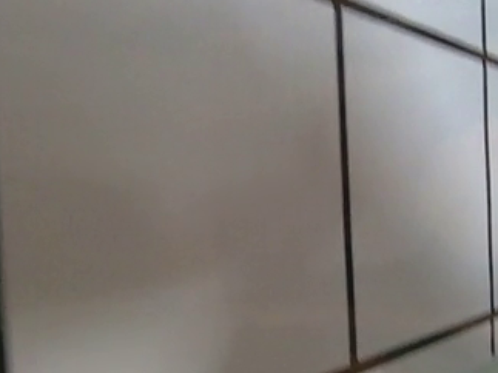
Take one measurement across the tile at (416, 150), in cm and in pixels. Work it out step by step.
Real size ≈ 9.4 cm
Endpoints: (413, 35), (422, 332)
Size in pixels = √((422 − 413)² + (332 − 35)²) = 297 px
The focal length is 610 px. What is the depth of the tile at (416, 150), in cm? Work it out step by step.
Distance = focal length × real size ÷ size in pixels = 610 × 9.4 ÷ 297 = 19.3 cm
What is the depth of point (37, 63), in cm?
9.9
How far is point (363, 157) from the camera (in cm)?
17.1
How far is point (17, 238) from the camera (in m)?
0.097
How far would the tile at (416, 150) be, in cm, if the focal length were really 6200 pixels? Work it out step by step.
Distance = focal length × real size ÷ size in pixels = 6200 × 9.4 ÷ 297 = 196.2 cm
